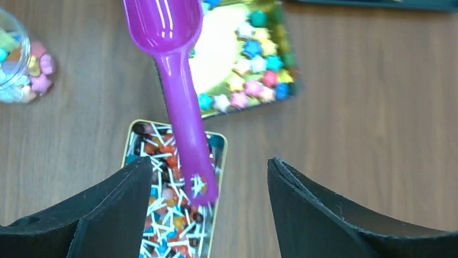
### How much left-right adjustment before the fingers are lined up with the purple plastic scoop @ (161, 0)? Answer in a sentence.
The side offset from the fingertips to the purple plastic scoop works out to 4.0 cm left.

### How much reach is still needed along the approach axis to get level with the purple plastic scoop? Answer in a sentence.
Along the gripper's pointing direction, the purple plastic scoop lies ahead of the fingertips by 16.3 cm.

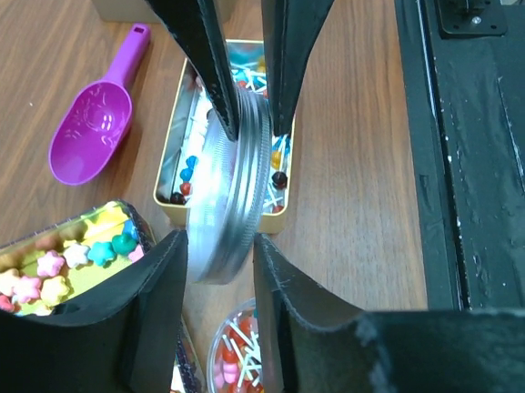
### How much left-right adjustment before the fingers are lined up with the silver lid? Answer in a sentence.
The side offset from the fingertips to the silver lid works out to 0.6 cm right.

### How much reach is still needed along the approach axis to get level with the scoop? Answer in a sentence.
Along the gripper's pointing direction, the scoop lies ahead of the fingertips by 21.7 cm.

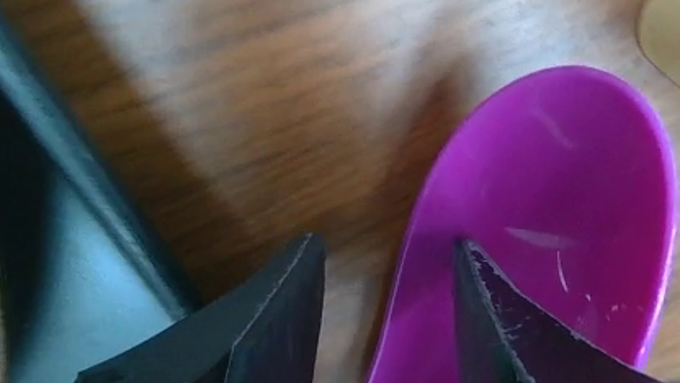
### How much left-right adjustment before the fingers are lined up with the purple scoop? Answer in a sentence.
The side offset from the fingertips to the purple scoop works out to 3.9 cm right.

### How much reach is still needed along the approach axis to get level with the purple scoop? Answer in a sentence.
Along the gripper's pointing direction, the purple scoop lies ahead of the fingertips by 1.2 cm.

